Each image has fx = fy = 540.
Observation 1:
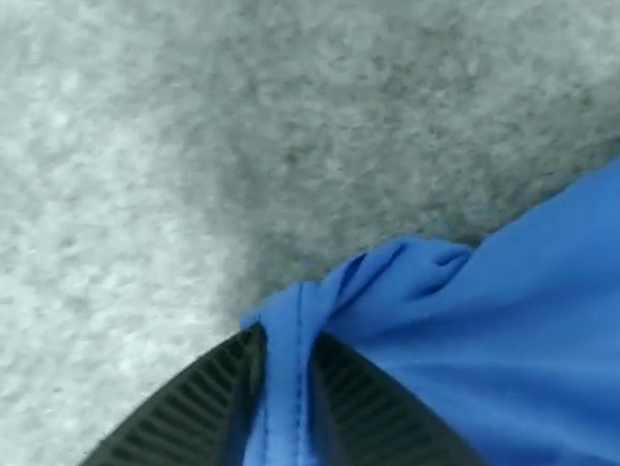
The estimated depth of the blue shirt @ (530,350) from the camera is 12.4 cm.
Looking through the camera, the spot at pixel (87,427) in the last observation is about 15.7 cm away.
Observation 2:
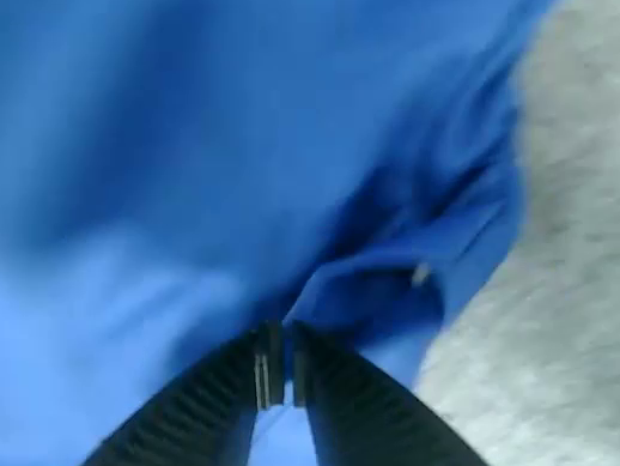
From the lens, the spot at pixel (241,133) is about 13.0 cm away.
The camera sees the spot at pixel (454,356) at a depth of 18.0 cm.
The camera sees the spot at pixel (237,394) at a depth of 10.5 cm.
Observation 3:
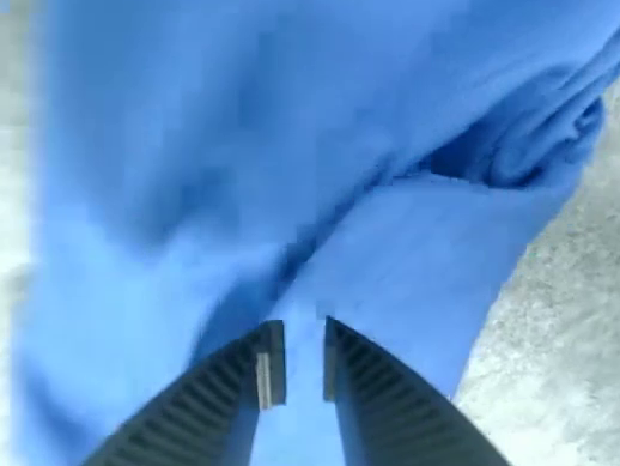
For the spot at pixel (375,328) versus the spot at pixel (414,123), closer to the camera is the spot at pixel (414,123).
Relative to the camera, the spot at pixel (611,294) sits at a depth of 17.5 cm.
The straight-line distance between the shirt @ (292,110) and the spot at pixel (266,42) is 1.7 cm.
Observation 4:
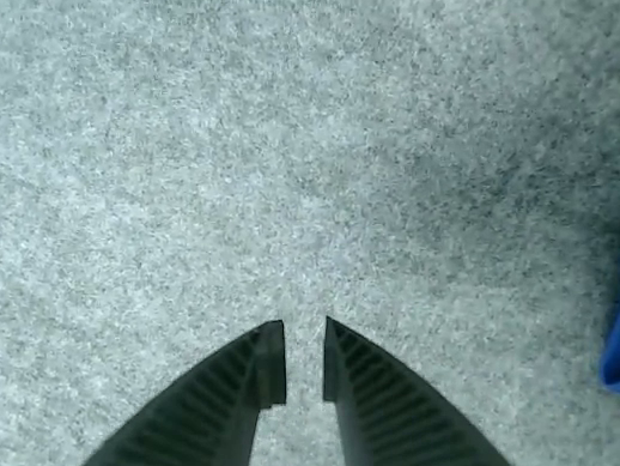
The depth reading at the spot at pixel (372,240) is 20.6 cm.
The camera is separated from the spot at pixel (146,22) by 19.7 cm.
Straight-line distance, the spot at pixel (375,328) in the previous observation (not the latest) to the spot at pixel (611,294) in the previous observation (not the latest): 8.0 cm.
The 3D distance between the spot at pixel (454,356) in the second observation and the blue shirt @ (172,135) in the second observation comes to 11.5 cm.
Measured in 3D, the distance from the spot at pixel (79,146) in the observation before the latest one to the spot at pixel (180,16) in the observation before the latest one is 4.1 cm.
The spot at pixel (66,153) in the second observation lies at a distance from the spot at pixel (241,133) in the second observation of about 4.0 cm.
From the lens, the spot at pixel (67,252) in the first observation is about 14.1 cm away.
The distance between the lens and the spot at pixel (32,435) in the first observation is 15.8 cm.
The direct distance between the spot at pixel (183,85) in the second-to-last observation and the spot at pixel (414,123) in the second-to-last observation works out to 5.8 cm.
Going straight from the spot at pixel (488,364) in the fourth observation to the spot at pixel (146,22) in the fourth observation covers 18.1 cm.
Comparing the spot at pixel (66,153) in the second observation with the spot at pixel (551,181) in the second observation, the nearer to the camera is the spot at pixel (66,153) in the second observation.
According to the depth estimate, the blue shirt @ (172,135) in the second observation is 12.8 cm from the camera.
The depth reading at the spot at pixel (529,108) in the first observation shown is 12.8 cm.
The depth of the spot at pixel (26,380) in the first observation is 15.2 cm.
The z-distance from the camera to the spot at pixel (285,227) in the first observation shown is 13.8 cm.
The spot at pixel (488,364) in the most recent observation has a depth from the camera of 21.1 cm.
